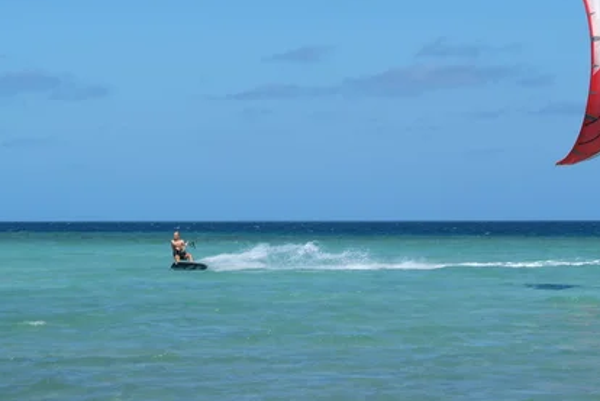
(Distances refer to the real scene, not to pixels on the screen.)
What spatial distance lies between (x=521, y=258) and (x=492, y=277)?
20091mm

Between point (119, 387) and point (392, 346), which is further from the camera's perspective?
point (392, 346)

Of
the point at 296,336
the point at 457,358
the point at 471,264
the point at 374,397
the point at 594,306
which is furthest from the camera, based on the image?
the point at 471,264

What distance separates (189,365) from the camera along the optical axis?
1763 cm

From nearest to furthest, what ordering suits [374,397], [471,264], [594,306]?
[374,397] < [594,306] < [471,264]

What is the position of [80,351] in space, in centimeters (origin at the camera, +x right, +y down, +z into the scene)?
(-379, 260, 1960)

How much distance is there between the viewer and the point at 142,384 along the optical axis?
618 inches

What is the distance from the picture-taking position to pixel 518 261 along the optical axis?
188ft

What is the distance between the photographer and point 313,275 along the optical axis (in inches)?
1689

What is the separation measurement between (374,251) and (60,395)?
6094 centimetres

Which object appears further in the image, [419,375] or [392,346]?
[392,346]

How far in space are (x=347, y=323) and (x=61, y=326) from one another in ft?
19.8

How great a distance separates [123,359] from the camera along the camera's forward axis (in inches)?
724

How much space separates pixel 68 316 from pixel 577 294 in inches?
590

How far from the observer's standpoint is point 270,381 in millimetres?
15867

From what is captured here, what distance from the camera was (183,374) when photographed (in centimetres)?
1665

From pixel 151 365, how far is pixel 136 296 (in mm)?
15468

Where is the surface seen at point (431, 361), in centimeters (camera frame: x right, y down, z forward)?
(208, 255, 1793)

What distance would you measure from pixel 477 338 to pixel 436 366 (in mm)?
4186

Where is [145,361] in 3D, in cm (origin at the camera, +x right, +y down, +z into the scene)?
(-247, 258, 1817)

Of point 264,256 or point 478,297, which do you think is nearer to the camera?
point 478,297

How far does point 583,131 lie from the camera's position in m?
22.4

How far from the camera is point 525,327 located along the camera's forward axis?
23135 mm
